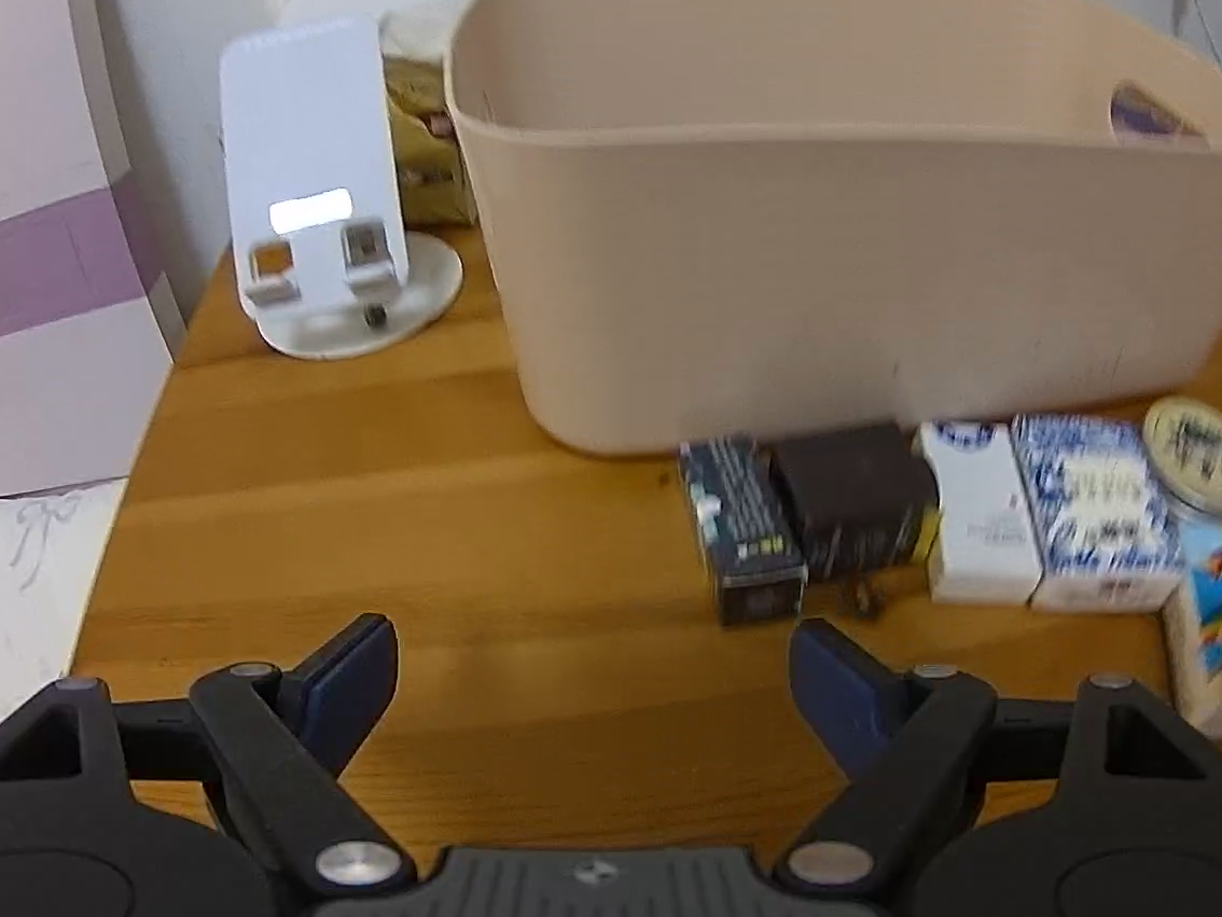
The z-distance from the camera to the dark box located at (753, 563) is 8.0 inches.
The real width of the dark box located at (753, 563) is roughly 0.9 inches.
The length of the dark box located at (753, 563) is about 2.1 inches.
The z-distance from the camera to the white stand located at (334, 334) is 12.9 inches.
